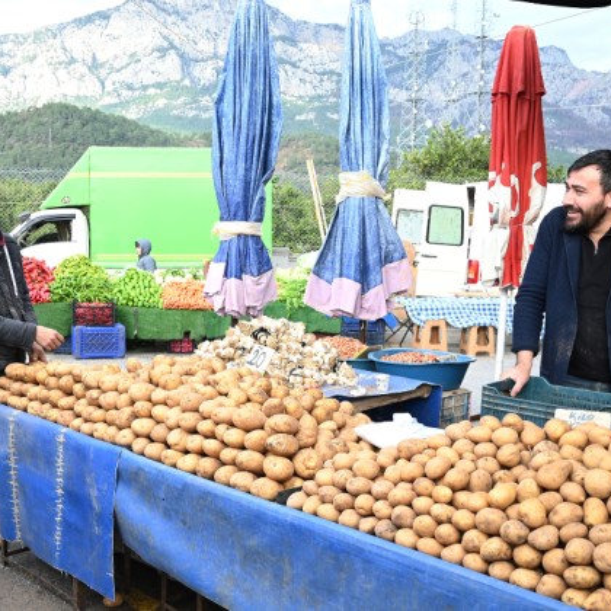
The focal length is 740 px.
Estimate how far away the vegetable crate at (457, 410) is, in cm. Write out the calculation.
Opposite edges: (455, 389), (455, 423)
Real size ≈ 23.9 cm
Apparent size = 423 - 389 = 34 px
Depth = focal length · real size / apparent size = 740 · 23.9 / 34 = 520.2 cm
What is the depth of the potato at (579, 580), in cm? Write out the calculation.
Opposite edges: (563, 578), (601, 578)
Real size ≈ 10.1 cm
Apparent size = 601 - 563 = 38 px
Depth = focal length · real size / apparent size = 740 · 10.1 / 38 = 196.7 cm
